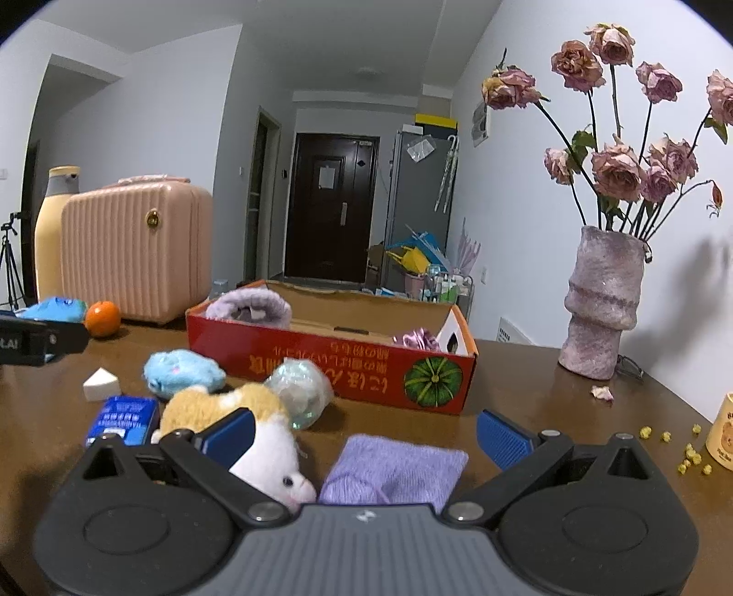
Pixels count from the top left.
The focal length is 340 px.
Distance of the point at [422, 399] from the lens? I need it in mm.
Around 347 mm.
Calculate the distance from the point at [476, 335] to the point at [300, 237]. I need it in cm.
roughly 351.5 cm
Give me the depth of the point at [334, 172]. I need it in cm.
The camera is 439.0 cm from the point at [334, 172].
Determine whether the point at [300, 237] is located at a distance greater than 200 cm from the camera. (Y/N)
Y
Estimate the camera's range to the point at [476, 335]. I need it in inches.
It's roughly 72.7 in from the lens.
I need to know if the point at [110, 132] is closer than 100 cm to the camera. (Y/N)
N
